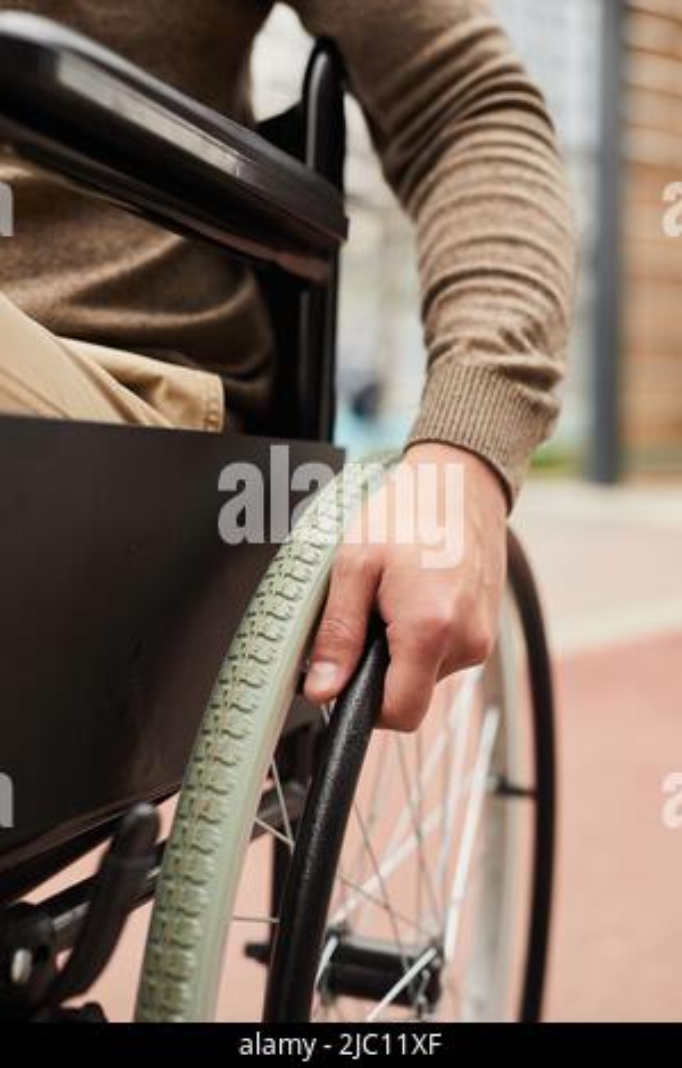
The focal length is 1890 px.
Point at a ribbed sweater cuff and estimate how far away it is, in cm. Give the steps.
Location: (480, 419)
Opposite edges: (428, 382), (530, 453)
Size in pixels = √((530 - 428)² + (453 - 382)²) = 124 px
True size ≈ 7.6 cm
Distance = focal length · true size / size in pixels = 1890 · 7.6 / 124 = 115.8 cm
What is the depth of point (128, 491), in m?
1.030
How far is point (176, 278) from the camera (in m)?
1.287
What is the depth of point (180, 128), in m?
0.967
